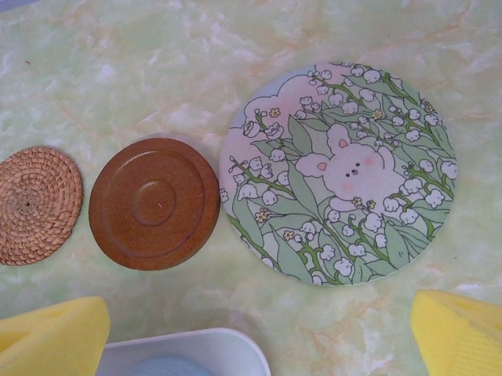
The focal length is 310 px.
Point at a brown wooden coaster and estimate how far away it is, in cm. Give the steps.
Location: (154, 205)
Endpoints: (154, 139), (154, 269)
Size in the image = 269 - 139 = 130 px
Physical size ~ 10.7 cm
Depth = focal length * physical size / size in the image = 310 * 10.7 / 130 = 25.5 cm
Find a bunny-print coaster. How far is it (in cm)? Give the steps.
Location: (339, 164)
Endpoints: (252, 97), (421, 250)
Size in the image = sqrt((421 - 252)**2 + (250 - 97)**2) = 228 px
Physical size ~ 17.7 cm
Depth = focal length * physical size / size in the image = 310 * 17.7 / 228 = 24.1 cm
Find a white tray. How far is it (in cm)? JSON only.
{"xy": [225, 352], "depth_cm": 21.1}
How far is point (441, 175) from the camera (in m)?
0.222
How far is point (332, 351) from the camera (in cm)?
20.9
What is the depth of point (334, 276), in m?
0.218
